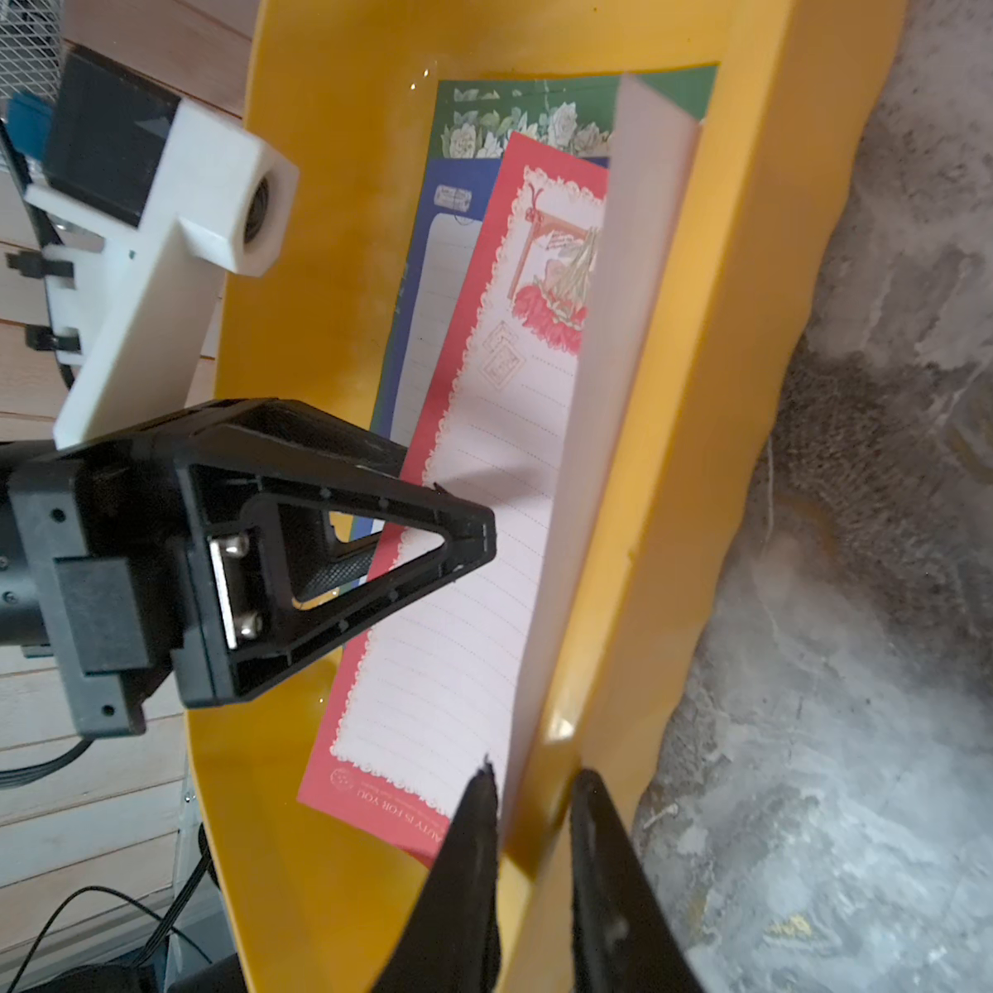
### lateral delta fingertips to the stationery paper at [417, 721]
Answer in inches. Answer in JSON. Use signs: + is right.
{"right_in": -1.6}

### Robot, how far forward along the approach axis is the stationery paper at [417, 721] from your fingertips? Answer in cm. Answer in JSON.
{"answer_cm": 6.9}

